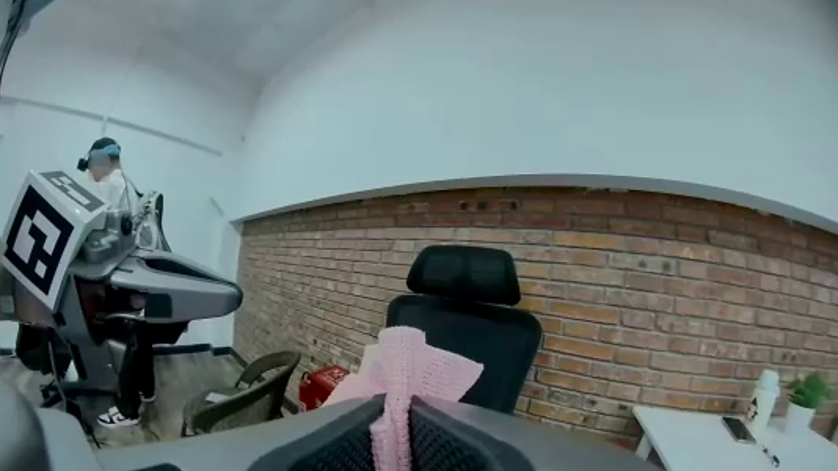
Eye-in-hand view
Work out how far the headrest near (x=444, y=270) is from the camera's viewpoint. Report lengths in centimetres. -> ~85.8 centimetres
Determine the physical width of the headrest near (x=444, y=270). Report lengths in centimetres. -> ~19.5 centimetres
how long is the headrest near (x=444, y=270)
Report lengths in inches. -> ~15.2 inches
